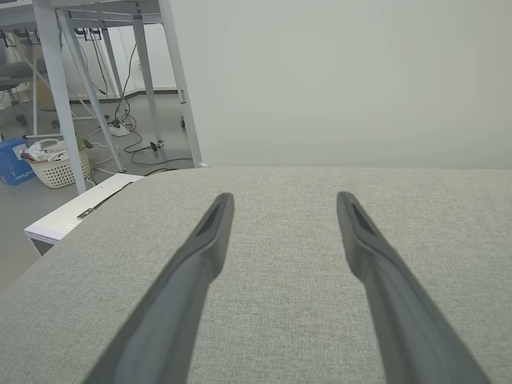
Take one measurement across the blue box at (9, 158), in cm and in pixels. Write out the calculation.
Physical span ≈ 22.5 cm
Edges: (3, 140), (19, 183)
Span in the image = sqrt((19 - 3)^2 + (183 - 140)^2) = 46 px
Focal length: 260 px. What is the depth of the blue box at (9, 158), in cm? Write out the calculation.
Distance = focal length * physical span / span in the image = 260 * 22.5 / 46 = 127.2 cm
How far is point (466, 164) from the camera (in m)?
0.653
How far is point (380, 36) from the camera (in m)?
0.545
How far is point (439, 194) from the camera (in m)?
0.364
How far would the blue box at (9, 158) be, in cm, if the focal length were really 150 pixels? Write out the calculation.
Distance = focal length * physical span / span in the image = 150 * 22.5 / 46 = 73.4 cm
